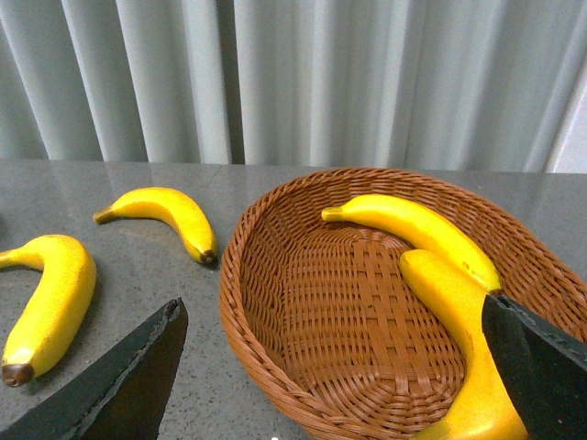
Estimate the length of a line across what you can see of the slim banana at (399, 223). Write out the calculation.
Real size ≈ 15.7 cm
Endpoints: (348, 202), (492, 263)
Size in the image = √((492 - 348)² + (263 - 202)²) = 156 px
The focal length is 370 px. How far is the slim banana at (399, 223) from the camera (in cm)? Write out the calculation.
Distance from the camera = focal length · real size / size in the image = 370 · 15.7 / 156 = 37.2 cm
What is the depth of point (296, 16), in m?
0.549
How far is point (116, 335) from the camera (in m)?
0.294
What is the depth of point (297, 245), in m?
0.385
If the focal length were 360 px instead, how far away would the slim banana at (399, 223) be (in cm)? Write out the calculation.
Distance from the camera = focal length · real size / size in the image = 360 · 15.7 / 156 = 36.2 cm
